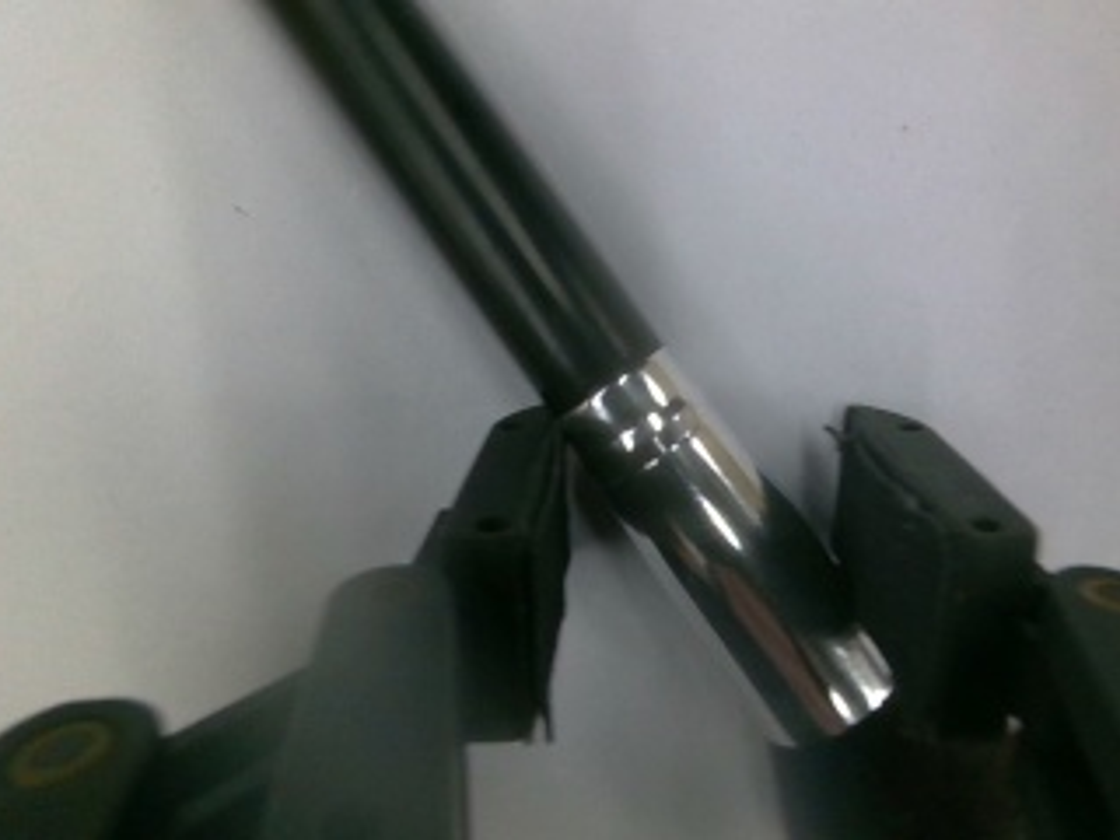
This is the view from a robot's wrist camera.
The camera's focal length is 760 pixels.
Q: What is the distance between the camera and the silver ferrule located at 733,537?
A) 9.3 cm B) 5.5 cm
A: A)
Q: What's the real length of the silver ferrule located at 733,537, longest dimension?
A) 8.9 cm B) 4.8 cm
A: B)
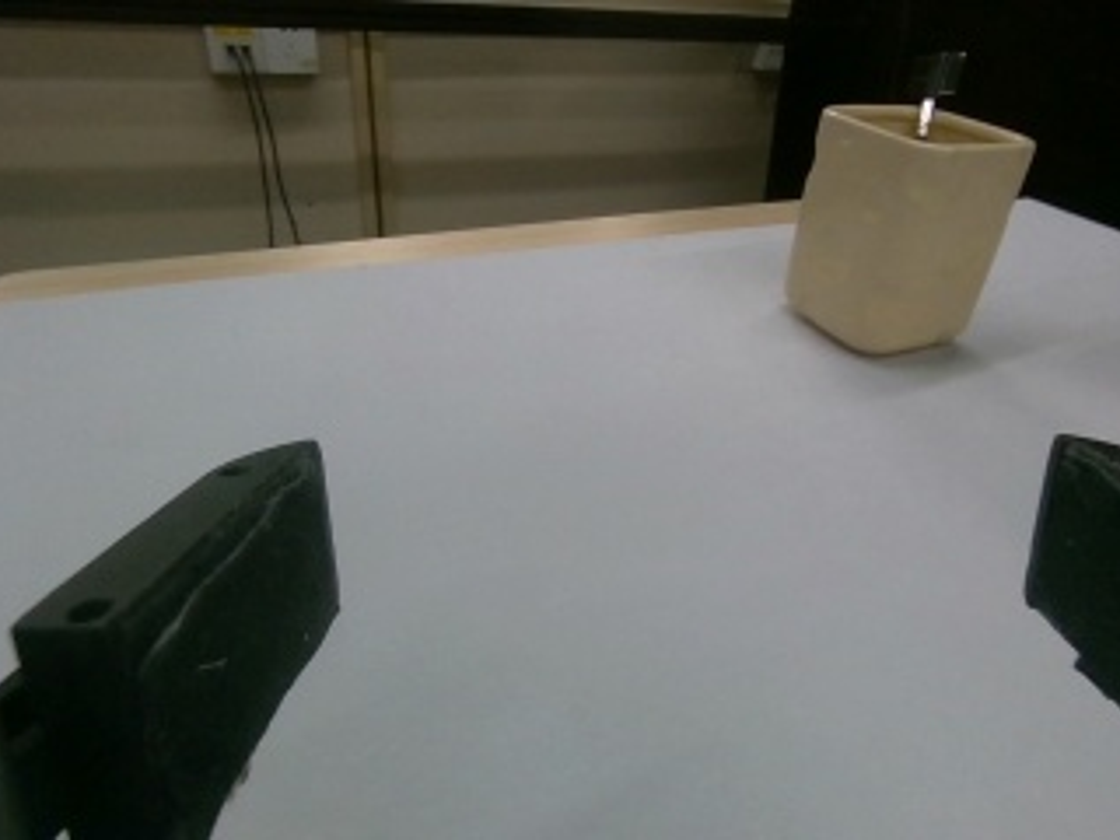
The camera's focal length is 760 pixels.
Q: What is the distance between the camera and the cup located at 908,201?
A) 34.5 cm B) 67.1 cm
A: A)
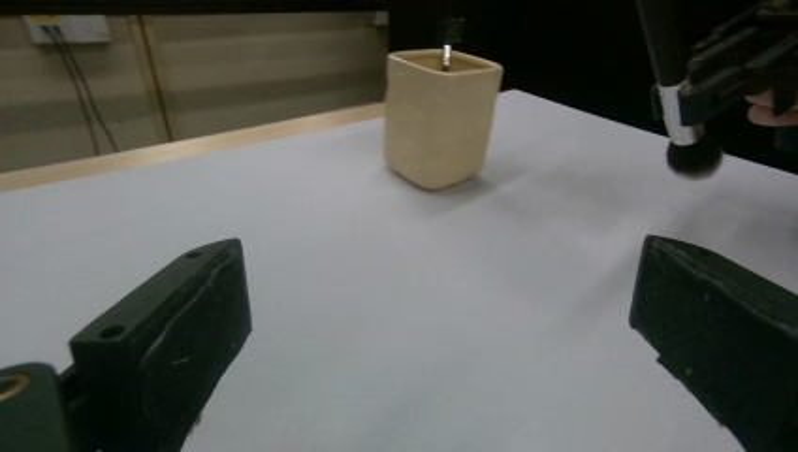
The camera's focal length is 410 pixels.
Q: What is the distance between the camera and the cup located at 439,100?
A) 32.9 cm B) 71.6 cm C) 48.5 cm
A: A)
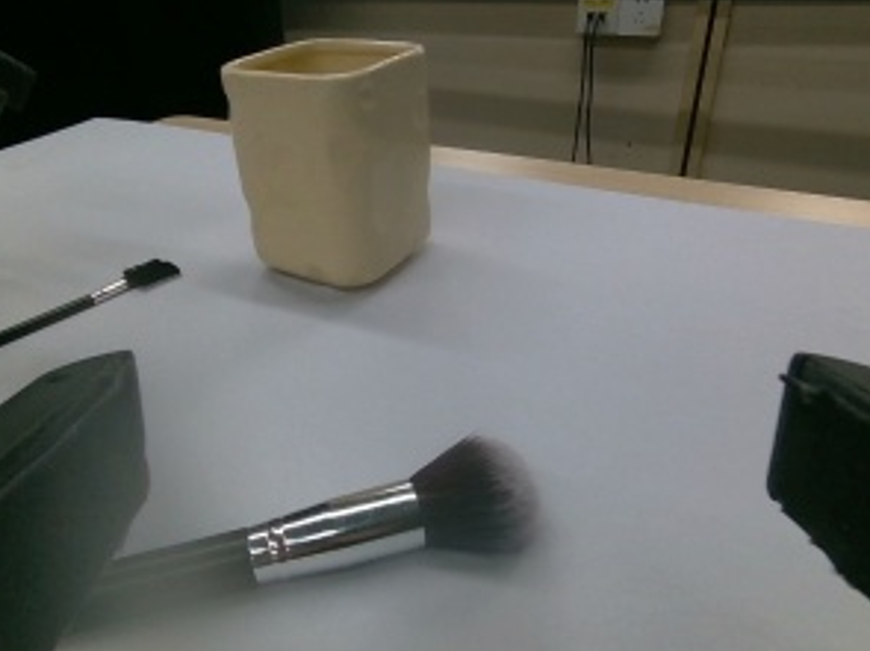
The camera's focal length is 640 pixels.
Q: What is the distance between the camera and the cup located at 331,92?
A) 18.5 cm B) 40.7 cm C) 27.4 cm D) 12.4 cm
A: C)
